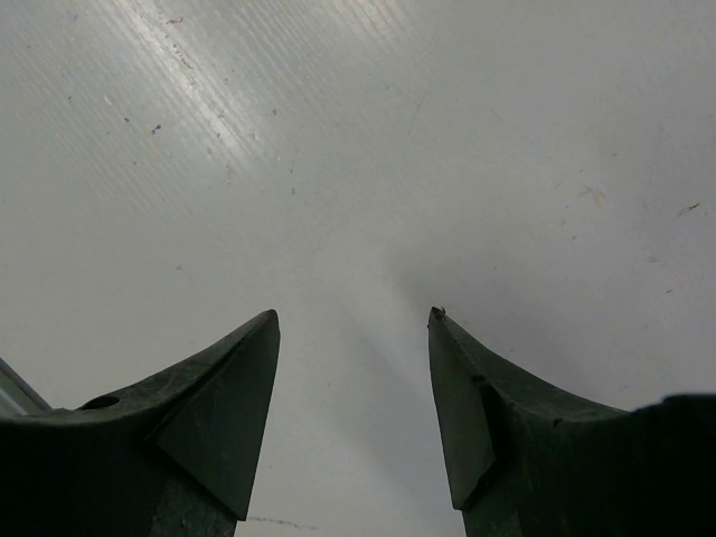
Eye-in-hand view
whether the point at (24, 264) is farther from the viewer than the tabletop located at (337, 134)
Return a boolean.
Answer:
True
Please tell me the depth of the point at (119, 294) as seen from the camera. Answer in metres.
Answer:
0.254 metres.
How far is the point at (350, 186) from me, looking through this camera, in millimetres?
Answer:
225 millimetres.
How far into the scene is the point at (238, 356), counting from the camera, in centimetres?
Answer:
10.6 centimetres.
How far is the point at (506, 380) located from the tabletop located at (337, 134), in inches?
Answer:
6.5 inches.
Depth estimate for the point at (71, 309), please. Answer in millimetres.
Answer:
260 millimetres.
